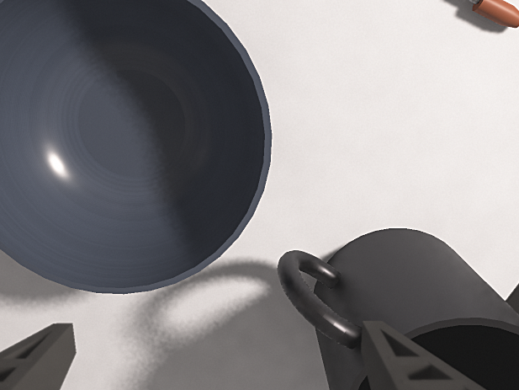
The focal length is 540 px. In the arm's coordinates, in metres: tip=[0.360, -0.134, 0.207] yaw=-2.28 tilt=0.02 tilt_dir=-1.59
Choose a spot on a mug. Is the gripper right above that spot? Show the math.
Mug: at (416, 303)
Spot straight below the gripper: (233, 183)
Gap right in the image ≈ 0.074 m
Gap up in the image ≈ -0.037 m
Image right, in the arm's axes = (cos(yaw), sin(yaw)) = (cos(-2.28), sin(-2.28)) = (-0.651, -0.759)
Image up, in the arm's axes = (-sin(yaw), cos(yaw)) = (0.759, -0.651)
Move = gap right × image right + gap up × image up = 0.074 × (-0.651, -0.759) + (-0.037) × (0.759, -0.651) = (-0.076, -0.032) m
Goal = tip + move = (0.360, -0.134) + (-0.076, -0.032) = (0.284, -0.166) m
Distance to move = √((-0.076)² + (-0.032)²) = 0.082 m
Lined up (within 0.02 m)? 0.082 ≥ 0.02, so no
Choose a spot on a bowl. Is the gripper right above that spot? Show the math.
Bowl: at (106, 137)
Spot straight below the gripper: (233, 183)
Gap right in the image ≈ -0.066 m
Gap up in the image ≈ 0.019 m
Image right, in the arm's axes = (cos(yaw), sin(yaw)) = (cos(-2.28), sin(-2.28)) = (-0.651, -0.759)
Image up, in the arm's axes = (-sin(yaw), cos(yaw)) = (0.759, -0.651)
Move = gap right × image right + gap up × image up = -0.066 × (-0.651, -0.759) + 0.019 × (0.759, -0.651) = (0.057, 0.038) m
Goal = tip + move = (0.360, -0.134) + (0.057, 0.038) = (0.417, -0.096) m
Distance to move = √(0.057² + 0.038²) = 0.069 m
Lined up (within 0.02 m)? 0.069 ≥ 0.02, so no
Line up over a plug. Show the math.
Plug: at (499, 12)
Spot straight below the gripper: (233, 183)
Gap right in the image ≈ 0.127 m
Gap up in the image ≈ 0.076 m
Image right, in the arm's axes = (cos(yaw), sin(yaw)) = (cos(-2.28), sin(-2.28)) = (-0.651, -0.759)
Image up, in the arm's axes = (-sin(yaw), cos(yaw)) = (0.759, -0.651)
Move = gap right × image right + gap up × image up = 0.127 × (-0.651, -0.759) + 0.076 × (0.759, -0.651) = (-0.025, -0.146) m
Goal = tip + move = (0.360, -0.134) + (-0.025, -0.146) = (0.335, -0.280) m
Distance to move = √((-0.025)² + (-0.146)²) = 0.148 m
Already lined up (within 0.02 m)? 0.148 ≥ 0.02, so no
